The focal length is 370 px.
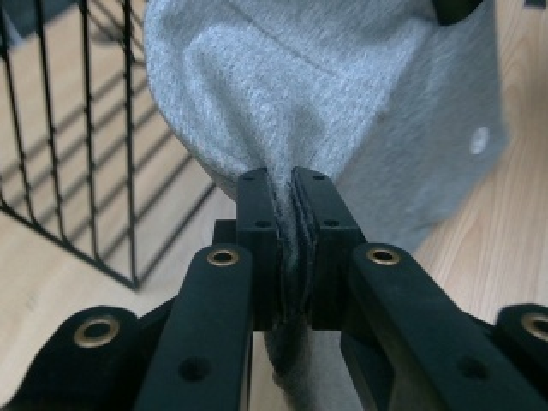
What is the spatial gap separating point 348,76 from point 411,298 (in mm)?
111

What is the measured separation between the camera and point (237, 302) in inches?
2.47

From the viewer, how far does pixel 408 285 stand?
0.068 meters

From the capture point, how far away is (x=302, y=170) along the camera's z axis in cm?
11.3

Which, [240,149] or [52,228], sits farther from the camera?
[52,228]

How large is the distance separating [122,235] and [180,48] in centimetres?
16.8

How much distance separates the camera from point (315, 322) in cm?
8.9

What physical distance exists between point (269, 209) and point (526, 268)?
0.220m

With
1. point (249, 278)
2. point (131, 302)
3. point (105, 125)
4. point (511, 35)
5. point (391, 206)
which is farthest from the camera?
point (511, 35)

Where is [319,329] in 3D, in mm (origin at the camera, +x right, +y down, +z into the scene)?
(11, 30, 90)

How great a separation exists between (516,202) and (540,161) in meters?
0.050

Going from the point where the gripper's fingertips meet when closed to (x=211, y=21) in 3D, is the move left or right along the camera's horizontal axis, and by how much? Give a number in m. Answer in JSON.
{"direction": "left", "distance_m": 0.026}

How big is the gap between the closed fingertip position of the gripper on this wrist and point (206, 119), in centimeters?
4.3

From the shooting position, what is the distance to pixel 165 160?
0.965 feet

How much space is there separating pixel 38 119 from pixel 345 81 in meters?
0.301

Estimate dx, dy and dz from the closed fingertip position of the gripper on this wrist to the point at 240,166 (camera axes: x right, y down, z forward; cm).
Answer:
(-1.5, -1.9, 0.7)

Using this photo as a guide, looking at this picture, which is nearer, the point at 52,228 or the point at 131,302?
the point at 131,302

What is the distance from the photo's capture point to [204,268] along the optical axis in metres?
0.071

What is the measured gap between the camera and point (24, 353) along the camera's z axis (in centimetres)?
20.7

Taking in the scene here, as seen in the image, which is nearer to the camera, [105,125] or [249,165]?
[249,165]

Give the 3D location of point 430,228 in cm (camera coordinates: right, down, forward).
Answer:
(10.4, 1.5, 25.4)

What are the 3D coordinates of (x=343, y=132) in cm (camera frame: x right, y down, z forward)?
(2.5, -2.7, 13.9)

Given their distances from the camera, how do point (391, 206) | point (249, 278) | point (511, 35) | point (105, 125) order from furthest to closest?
1. point (511, 35)
2. point (105, 125)
3. point (391, 206)
4. point (249, 278)

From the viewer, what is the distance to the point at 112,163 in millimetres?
292

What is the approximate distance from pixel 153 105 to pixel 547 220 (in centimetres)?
32.1

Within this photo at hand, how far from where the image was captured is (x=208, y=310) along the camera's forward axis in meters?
0.060

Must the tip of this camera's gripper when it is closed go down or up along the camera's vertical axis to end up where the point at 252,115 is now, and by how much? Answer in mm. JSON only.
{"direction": "up", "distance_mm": 34}
